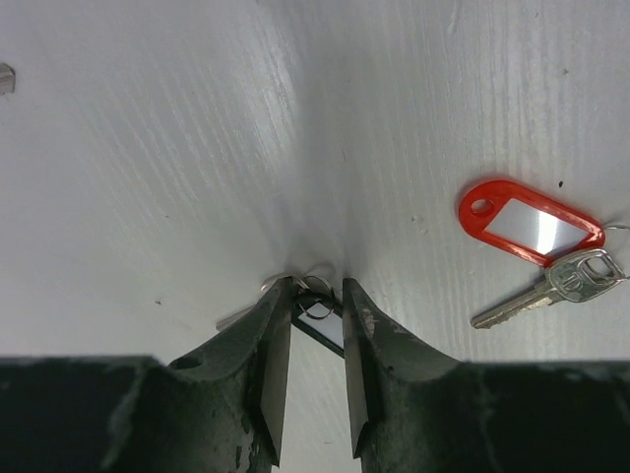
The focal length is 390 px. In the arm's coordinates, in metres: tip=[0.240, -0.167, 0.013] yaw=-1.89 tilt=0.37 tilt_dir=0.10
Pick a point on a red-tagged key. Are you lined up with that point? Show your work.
Red-tagged key: pixel (504, 214)
Where the gripper would land: (315, 284)
Error right in the picture ≈ 0.062 m
Error up in the picture ≈ 0.036 m
Picture right, in the arm's axes = (cos(yaw), sin(yaw)) = (cos(-1.89), sin(-1.89)) = (-0.314, -0.949)
Picture up, in the arm's axes = (-sin(yaw), cos(yaw)) = (0.949, -0.314)
Move = error right * picture right + error up * picture up = 0.062 * (-0.314, -0.949) + 0.036 * (0.949, -0.314) = (0.015, -0.070) m
Goal = tip + move = (0.240, -0.167) + (0.015, -0.070) = (0.255, -0.237) m
Distance to move = sqrt(0.015^2 + (-0.070)^2) = 0.072 m
Lined up (within 0.02 m)? 0.072 >= 0.02, so no
